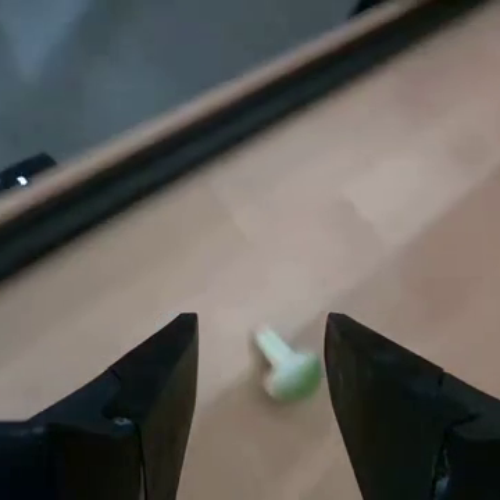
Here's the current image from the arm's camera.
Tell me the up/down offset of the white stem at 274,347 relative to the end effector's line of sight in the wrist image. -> 0.057 metres down in the wrist view.
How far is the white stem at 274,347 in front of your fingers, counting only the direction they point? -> 0.085 metres forward.
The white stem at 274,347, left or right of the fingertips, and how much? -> Estimate: 0.013 metres right.
